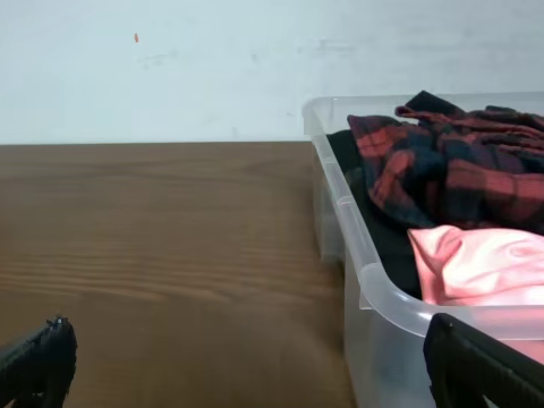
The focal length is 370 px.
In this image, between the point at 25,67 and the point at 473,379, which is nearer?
the point at 473,379

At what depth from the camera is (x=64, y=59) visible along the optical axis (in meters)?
0.552

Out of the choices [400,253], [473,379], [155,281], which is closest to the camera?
[473,379]

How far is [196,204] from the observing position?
45.5 cm

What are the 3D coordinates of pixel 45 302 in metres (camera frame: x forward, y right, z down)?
(0.315, -0.204, 0.089)

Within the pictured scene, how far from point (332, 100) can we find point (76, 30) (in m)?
0.426

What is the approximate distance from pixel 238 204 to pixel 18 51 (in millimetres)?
442

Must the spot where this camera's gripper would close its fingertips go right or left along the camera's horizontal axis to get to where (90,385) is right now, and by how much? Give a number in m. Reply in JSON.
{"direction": "left", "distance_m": 0.122}

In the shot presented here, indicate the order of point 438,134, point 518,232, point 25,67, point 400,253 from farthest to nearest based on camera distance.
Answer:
point 25,67, point 438,134, point 400,253, point 518,232

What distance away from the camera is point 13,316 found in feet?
0.983

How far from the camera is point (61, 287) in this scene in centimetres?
33.0

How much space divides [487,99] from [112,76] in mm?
510

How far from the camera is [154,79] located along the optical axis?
568mm

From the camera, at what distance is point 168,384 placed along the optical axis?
25.5 centimetres

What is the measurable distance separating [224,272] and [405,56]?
0.427 metres

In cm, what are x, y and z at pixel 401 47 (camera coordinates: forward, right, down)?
(55.3, 18.9, -23.0)

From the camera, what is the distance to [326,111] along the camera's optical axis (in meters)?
0.355

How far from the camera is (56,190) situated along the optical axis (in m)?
0.481

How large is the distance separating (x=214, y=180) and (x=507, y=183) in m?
0.364

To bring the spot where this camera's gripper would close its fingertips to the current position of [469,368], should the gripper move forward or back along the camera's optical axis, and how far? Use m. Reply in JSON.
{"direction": "back", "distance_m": 0.020}

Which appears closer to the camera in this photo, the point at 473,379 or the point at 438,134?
the point at 473,379

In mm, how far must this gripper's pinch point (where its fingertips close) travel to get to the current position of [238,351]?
201

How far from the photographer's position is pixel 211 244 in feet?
1.276

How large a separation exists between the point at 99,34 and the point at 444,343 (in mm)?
613

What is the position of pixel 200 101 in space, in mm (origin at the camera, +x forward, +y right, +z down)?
(586, -117, -165)

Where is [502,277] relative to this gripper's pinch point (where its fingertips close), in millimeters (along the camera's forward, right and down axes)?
(102, 126, 4)
